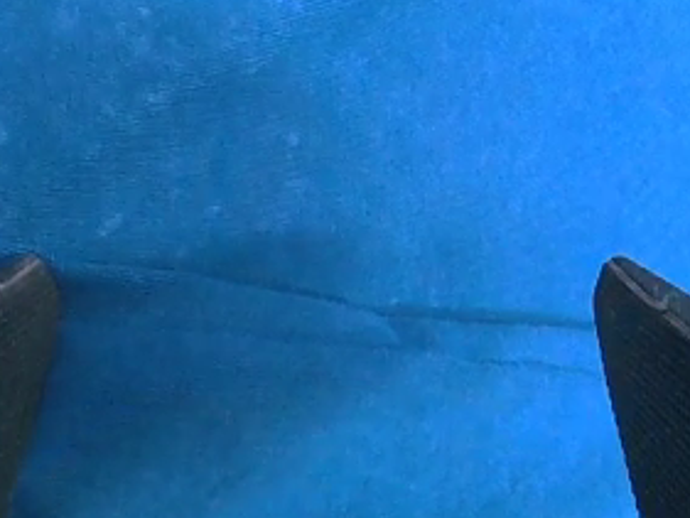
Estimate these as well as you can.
**Say the depth of the surface at 295,398. No need to be exact.**
about 17 cm

**Say the depth of the surface at 138,72. No need to be exact.**
about 15 cm

**Say the depth of the surface at 79,303. No need to be exact.**
about 15 cm

**Say the depth of the surface at 629,497. No need to be exact.**
about 22 cm

